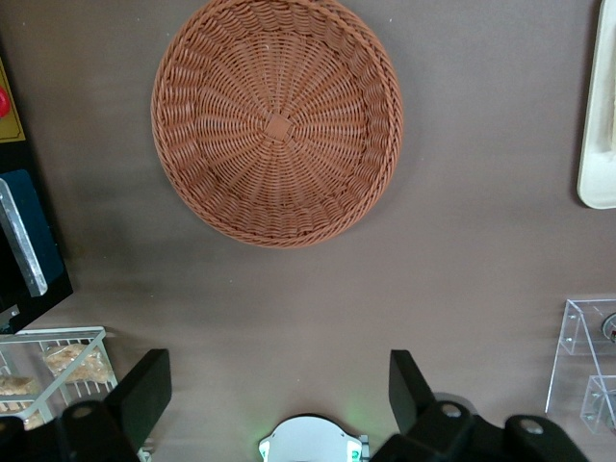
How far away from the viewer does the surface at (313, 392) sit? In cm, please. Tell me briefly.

Estimated at 64.3 centimeters.

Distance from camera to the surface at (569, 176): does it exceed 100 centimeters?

no

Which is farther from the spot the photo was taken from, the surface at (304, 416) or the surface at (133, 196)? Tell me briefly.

My answer is the surface at (304, 416).

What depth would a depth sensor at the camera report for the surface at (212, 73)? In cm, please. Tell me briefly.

Its depth is about 45.2 centimeters.

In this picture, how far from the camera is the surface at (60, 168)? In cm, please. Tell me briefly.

I'd say 52.3 centimeters.

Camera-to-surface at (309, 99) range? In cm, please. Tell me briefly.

Depth: 45.4 centimeters.

